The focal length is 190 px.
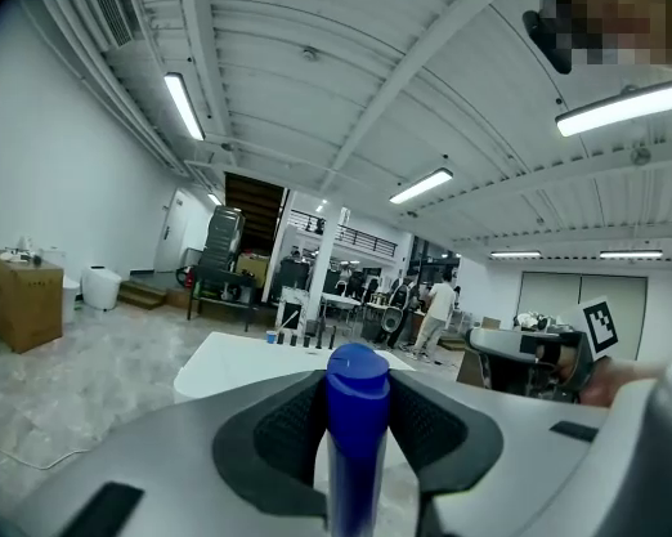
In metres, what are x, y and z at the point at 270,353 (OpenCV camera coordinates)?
(-0.448, 0.572, 1.235)

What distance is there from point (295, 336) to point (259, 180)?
373.2 cm

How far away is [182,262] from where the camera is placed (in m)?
5.081

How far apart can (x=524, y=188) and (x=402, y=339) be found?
3946mm

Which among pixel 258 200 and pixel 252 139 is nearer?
pixel 252 139

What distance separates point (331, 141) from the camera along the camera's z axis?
2.408 meters

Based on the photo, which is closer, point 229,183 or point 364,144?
point 364,144

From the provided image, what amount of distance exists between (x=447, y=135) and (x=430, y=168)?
0.660 meters

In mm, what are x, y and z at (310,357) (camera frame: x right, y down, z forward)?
(-188, 638, 1326)

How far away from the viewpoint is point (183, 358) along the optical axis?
1.659m

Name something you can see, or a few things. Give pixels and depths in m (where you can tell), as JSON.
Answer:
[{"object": "tub", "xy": [270, 336], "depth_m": 1.361}, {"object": "blue bottle", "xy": [358, 446]}]

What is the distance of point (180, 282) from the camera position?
3.509m

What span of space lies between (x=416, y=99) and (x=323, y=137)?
133.0cm

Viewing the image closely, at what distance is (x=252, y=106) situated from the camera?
6.379 feet

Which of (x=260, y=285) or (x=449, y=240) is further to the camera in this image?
(x=449, y=240)

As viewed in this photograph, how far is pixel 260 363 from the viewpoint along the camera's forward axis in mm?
1070

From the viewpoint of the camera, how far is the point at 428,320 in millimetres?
3193

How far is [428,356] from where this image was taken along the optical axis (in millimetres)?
3297
